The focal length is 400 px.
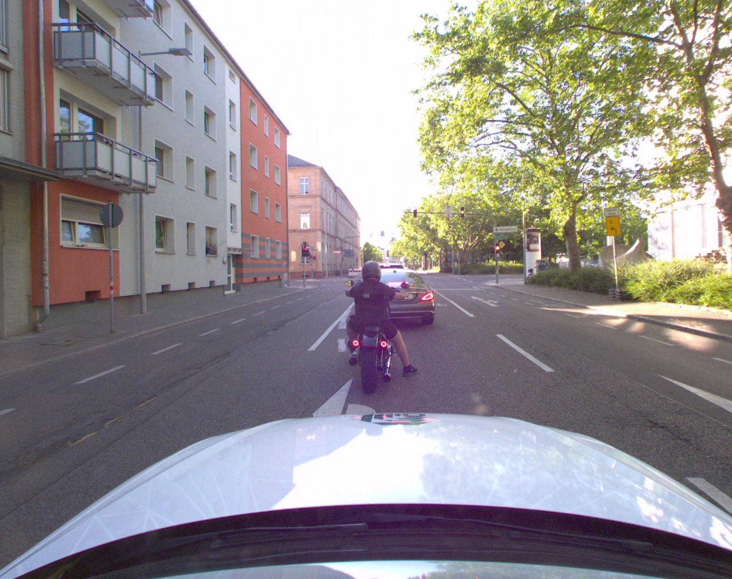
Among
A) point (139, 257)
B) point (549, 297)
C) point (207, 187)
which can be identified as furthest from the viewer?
point (207, 187)

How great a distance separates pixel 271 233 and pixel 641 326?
23.1 m

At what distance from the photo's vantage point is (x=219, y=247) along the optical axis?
19.7 meters

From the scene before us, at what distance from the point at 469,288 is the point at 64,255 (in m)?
20.1

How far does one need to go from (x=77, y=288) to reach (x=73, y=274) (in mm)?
389

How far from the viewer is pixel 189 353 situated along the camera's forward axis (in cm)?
779

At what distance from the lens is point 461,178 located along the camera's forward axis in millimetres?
23016

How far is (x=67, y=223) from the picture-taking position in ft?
37.4

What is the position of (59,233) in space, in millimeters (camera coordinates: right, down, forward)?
(-7757, -1433, 10494)

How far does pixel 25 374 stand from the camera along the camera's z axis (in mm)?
6708

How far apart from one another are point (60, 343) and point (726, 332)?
14235 mm

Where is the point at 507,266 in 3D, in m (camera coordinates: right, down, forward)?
(18.61, -3.06, 50.75)

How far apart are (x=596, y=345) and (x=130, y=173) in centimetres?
1246

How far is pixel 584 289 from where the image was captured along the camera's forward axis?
708 inches

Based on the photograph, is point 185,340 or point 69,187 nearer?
point 185,340

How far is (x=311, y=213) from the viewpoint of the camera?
160 feet

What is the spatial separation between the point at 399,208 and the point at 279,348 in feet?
227

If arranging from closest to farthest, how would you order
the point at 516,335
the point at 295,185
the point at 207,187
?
the point at 516,335 < the point at 207,187 < the point at 295,185

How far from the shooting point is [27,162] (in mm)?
9716

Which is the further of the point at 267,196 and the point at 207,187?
the point at 267,196

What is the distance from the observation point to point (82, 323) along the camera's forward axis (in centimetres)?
1156

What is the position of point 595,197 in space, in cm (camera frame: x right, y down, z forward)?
(1212, -480, 1990)

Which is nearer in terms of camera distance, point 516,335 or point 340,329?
point 516,335
